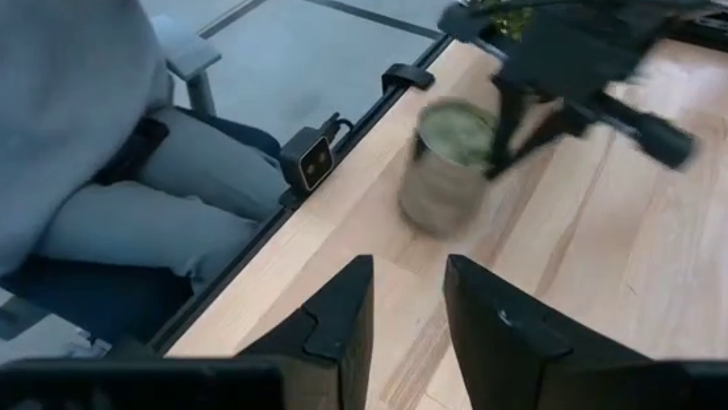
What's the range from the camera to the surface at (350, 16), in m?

2.383 meters

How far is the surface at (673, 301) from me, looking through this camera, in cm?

33.5 centimeters

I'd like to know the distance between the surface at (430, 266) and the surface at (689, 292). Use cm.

20.7 centimeters

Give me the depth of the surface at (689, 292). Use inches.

13.3 inches

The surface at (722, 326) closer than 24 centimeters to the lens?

No

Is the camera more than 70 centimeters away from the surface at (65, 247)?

No

